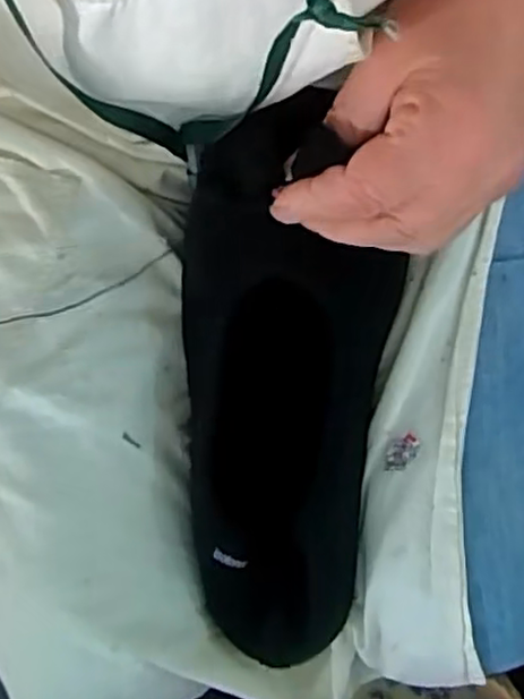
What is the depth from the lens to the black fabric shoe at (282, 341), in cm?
33.8
